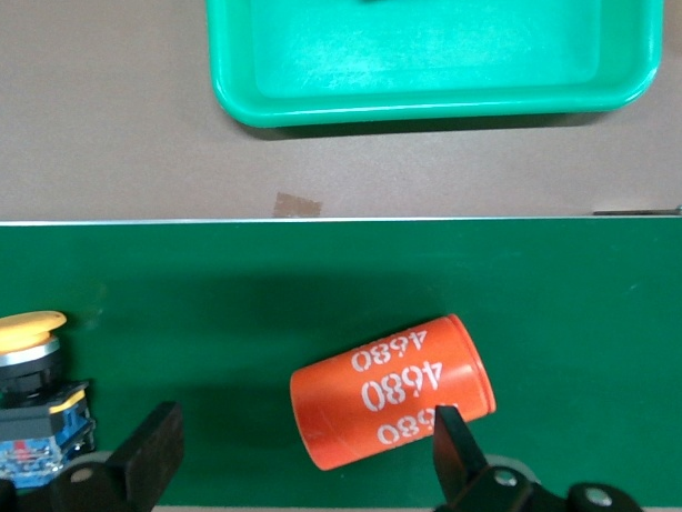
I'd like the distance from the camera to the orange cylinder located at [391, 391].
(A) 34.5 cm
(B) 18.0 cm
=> B
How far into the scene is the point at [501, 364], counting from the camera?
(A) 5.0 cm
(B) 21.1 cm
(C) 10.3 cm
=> B
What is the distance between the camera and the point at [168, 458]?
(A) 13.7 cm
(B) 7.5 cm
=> A
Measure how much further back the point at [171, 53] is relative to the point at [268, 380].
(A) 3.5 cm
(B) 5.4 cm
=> B
